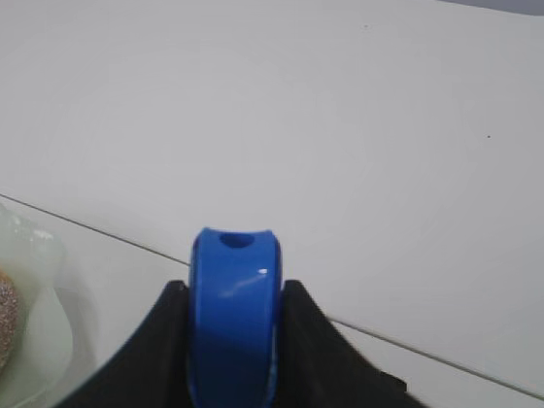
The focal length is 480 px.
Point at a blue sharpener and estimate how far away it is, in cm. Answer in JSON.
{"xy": [234, 266], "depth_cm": 10.0}
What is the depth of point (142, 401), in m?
0.070
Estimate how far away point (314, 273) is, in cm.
33.0
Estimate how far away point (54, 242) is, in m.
0.290
